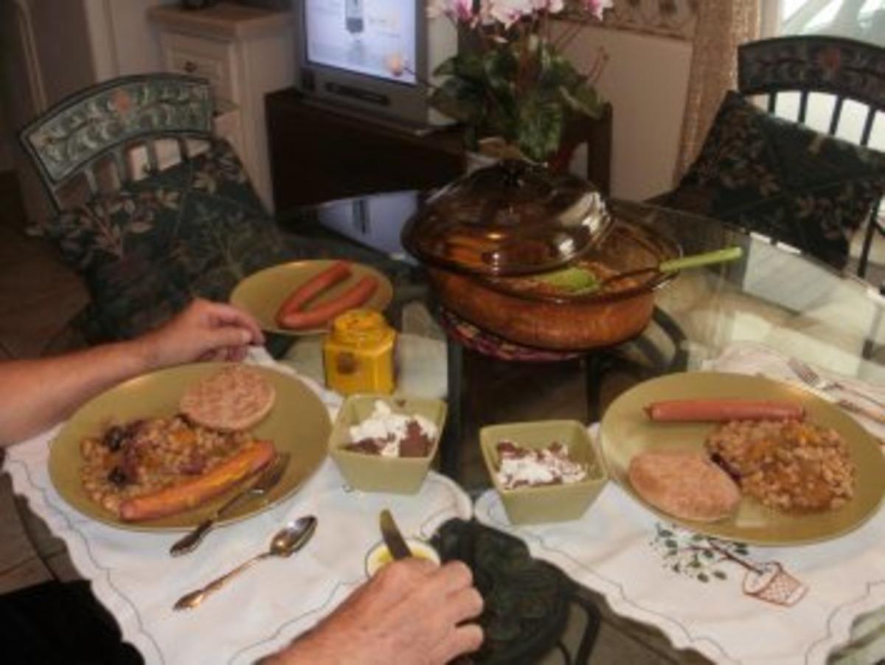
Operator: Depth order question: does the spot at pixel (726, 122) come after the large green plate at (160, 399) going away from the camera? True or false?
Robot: True.
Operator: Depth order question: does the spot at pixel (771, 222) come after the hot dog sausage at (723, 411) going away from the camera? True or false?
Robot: True.
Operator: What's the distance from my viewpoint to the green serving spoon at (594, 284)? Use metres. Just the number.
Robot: 1.78
